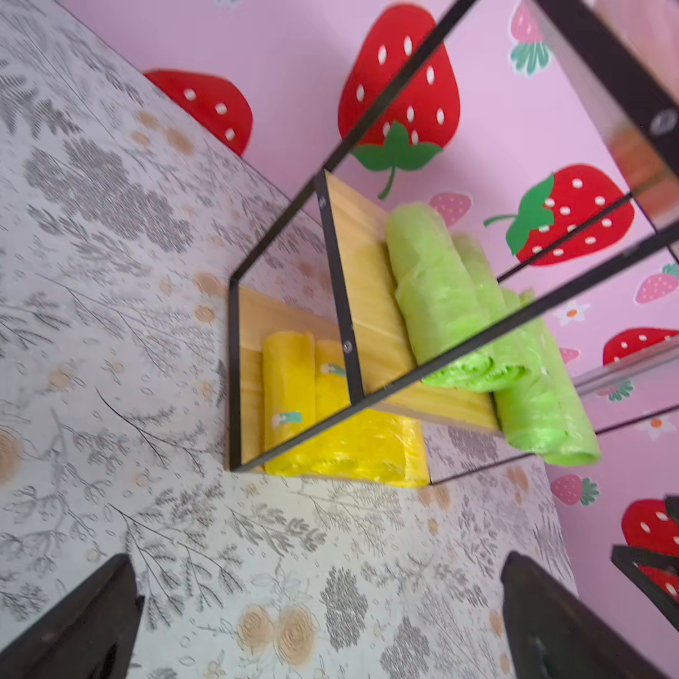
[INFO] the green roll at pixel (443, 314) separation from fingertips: 19.4 centimeters
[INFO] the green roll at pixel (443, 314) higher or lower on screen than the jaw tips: higher
